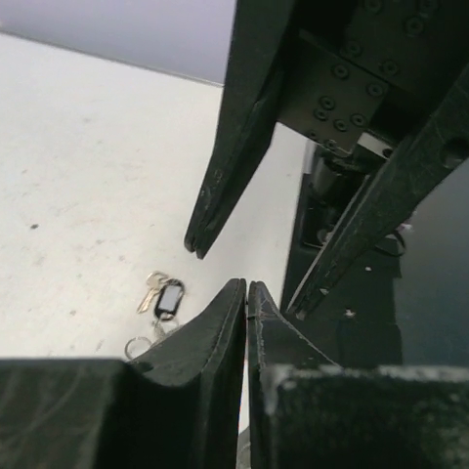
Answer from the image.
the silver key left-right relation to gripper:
left
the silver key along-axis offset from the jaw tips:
16.3 centimetres
